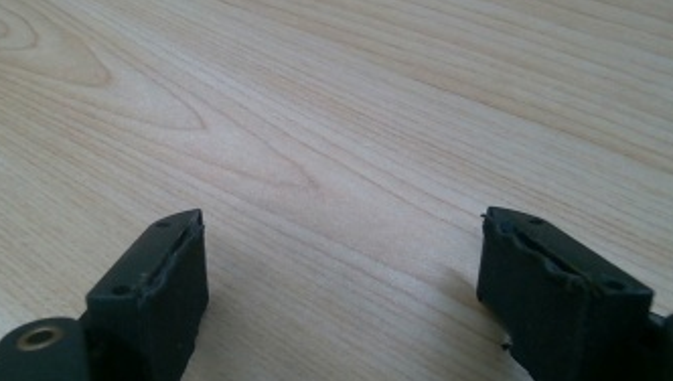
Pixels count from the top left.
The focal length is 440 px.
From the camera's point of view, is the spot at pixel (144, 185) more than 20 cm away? no
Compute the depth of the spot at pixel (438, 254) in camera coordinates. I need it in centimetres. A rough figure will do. 12
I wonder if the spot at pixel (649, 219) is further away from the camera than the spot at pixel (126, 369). yes
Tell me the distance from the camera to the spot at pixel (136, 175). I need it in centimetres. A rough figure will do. 12
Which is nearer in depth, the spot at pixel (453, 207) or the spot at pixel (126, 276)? spot at pixel (126, 276)
